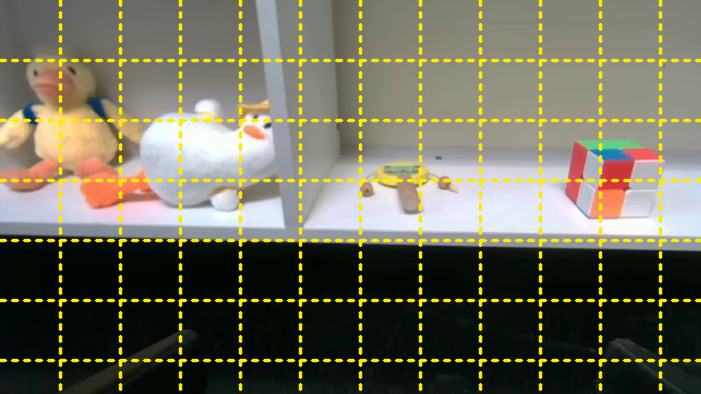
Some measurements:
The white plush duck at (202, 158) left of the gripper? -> yes
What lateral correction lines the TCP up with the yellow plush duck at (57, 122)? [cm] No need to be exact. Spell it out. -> left thirty-three centimetres
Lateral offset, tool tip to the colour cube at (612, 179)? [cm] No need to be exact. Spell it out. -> right fifteen centimetres
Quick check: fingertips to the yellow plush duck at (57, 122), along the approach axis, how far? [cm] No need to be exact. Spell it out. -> thirty centimetres
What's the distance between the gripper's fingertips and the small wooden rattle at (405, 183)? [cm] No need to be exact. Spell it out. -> twenty-eight centimetres
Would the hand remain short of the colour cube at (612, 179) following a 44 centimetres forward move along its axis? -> no
